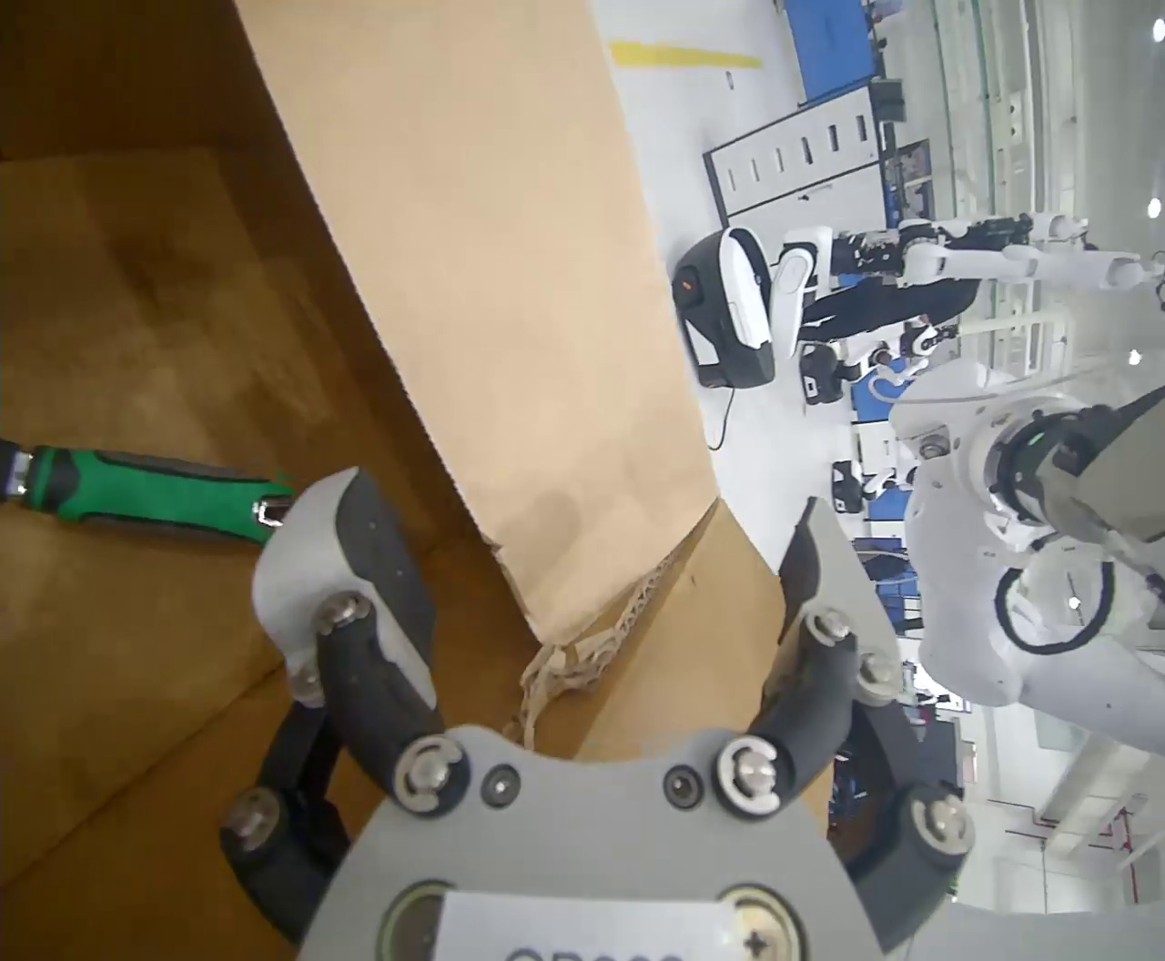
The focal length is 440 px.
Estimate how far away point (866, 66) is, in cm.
485.2
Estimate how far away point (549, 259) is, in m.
0.147
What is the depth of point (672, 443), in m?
0.192
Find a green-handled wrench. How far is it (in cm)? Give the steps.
Position in the image: (157, 497)
Opposite edges: (139, 521), (148, 456)
Size in the image = sqrt((148 - 139)^2 + (521 - 456)^2) = 66 px
Real size: about 2.3 cm
Depth = focal length * real size / size in the image = 440 * 2.3 / 66 = 15.3 cm
